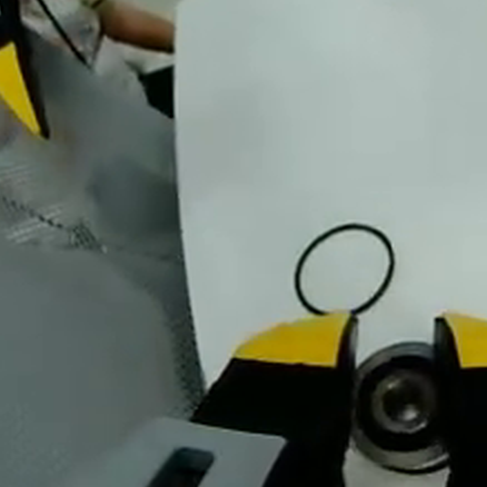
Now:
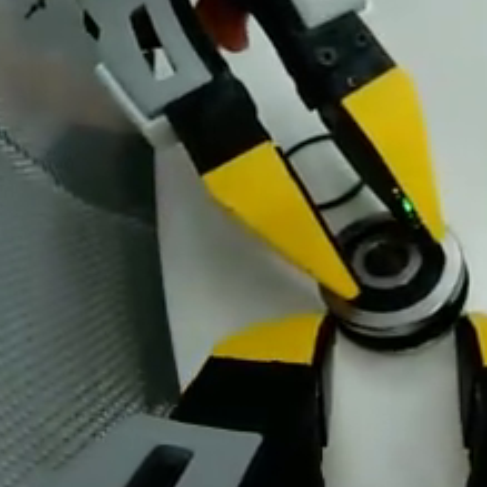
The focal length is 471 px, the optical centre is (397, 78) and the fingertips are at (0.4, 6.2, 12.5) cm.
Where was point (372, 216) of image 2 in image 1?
[388, 349]
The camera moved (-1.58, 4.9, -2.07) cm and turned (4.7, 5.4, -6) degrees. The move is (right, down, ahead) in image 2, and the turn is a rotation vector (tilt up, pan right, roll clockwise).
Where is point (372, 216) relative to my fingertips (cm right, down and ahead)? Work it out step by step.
Match in image 1: (388, 349)
Lens distortion: too large to triangulate
Estimated depth ≈ 13.7 cm
Right of the camera = (x − centre x) × depth ÷ focal length = (372 − 397) × 13.7 ÷ 471 = -0.7 cm
Down from the camera = (y − centre y) × depth ÷ focal length = (216 − 78) × 13.7 ÷ 471 = 4.0 cm
From the fingertips = (right, down, depth) − fingertips = (-0.7, 4.0, 13.7) − (0.4, 6.2, 12.5) = (-1.1, -2.2, 1.2) cm
Between the fingers? no
